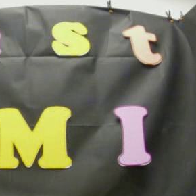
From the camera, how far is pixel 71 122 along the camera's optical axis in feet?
3.256

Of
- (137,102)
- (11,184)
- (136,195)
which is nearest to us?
(11,184)

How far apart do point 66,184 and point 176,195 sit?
0.595 meters

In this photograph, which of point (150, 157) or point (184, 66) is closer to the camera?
point (150, 157)

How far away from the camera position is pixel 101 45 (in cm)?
115.3

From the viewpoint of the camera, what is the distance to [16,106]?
96.8 cm

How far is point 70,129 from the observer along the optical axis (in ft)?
3.216

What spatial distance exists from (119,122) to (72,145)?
25.8 centimetres

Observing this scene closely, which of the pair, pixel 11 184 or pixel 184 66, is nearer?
pixel 11 184

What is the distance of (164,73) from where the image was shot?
1.145 meters

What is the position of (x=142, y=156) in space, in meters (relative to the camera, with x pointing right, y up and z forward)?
(0.224, -0.299, 1.007)

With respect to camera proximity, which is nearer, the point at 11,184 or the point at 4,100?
the point at 11,184

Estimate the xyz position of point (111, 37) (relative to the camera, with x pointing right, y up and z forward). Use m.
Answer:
(0.103, 0.389, 1.182)

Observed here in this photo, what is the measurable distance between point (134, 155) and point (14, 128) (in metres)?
0.583

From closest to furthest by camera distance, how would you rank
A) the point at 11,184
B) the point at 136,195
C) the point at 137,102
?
the point at 11,184 → the point at 136,195 → the point at 137,102

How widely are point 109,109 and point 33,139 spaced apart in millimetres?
391

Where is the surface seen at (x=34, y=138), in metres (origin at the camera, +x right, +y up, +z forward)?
(-0.284, -0.210, 0.935)

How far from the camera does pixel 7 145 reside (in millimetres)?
902

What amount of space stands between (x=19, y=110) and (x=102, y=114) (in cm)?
38.6

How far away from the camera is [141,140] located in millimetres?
1028

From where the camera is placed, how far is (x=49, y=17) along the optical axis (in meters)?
1.164

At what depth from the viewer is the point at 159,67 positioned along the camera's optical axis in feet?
3.802

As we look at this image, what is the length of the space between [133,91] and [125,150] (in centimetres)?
33.2
